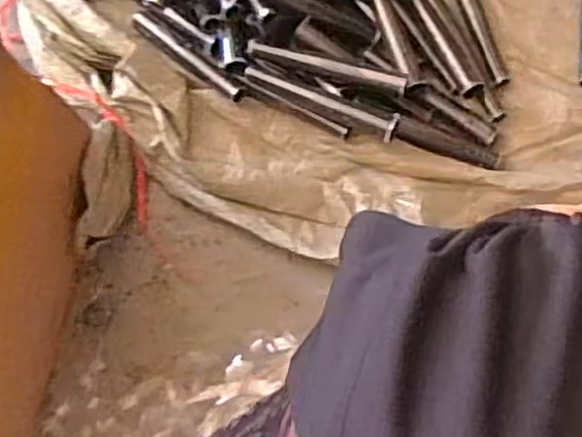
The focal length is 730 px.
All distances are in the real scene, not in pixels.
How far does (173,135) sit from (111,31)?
0.360 ft

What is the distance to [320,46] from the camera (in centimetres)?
68.7

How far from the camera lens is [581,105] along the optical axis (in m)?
0.68

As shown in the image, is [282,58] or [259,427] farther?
[282,58]

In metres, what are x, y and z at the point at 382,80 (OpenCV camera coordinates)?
(0.082, -0.124, 0.647)

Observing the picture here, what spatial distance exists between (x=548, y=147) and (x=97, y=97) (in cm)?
42.4

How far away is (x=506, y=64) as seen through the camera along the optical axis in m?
0.70

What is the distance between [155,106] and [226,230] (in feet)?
0.43

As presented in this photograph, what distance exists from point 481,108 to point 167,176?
0.30 meters

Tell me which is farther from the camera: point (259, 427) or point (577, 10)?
point (577, 10)

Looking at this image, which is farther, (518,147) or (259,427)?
(518,147)

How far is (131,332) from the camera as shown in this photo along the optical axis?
0.67 m

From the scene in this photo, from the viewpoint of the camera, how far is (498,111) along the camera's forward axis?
0.68 m

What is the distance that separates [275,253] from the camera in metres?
0.68

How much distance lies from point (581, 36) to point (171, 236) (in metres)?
0.44

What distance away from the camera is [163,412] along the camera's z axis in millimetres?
611

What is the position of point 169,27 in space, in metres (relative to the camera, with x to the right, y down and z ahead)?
(-0.121, -0.192, 0.739)

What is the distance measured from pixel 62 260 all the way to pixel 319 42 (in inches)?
11.71

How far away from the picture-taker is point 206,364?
64.4cm

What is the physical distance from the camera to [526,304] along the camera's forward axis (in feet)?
0.65

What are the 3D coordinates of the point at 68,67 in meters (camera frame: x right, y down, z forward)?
(-0.209, -0.144, 0.708)
